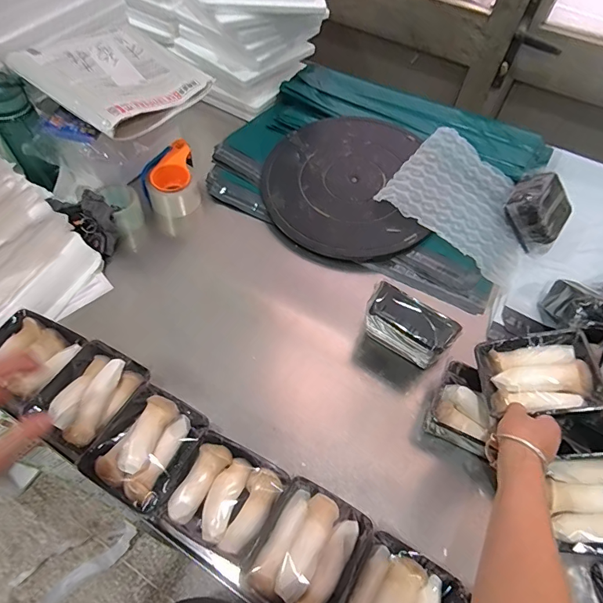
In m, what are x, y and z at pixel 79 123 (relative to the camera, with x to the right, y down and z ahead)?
(-0.394, -0.314, 0.729)

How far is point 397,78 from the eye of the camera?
1306 millimetres

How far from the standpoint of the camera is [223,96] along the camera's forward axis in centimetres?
100.3

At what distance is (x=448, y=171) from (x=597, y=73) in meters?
0.533

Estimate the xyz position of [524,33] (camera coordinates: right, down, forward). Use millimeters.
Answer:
(546, -654, 1053)

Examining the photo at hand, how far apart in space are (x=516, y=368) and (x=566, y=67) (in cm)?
90.2

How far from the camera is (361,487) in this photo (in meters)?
0.579

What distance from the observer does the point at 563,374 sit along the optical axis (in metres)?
0.560

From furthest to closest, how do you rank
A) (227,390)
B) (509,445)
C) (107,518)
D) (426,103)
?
(107,518)
(426,103)
(227,390)
(509,445)

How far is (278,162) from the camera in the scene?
920mm

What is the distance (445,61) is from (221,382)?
1122 mm

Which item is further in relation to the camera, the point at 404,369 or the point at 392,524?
the point at 404,369

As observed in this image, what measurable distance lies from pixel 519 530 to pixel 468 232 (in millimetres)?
597

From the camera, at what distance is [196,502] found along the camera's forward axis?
20.27 inches

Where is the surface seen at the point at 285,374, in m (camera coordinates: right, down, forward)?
(-0.028, 0.122, 0.679)

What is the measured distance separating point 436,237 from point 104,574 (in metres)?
1.322

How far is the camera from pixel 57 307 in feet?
2.291

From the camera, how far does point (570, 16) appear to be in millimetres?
1036

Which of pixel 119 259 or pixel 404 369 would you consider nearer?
pixel 404 369

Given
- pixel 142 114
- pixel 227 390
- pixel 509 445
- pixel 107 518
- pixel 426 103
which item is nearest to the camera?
pixel 509 445

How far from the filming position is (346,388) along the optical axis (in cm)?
67.8

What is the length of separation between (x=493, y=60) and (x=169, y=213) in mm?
946

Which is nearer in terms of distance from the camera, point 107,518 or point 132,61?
point 132,61
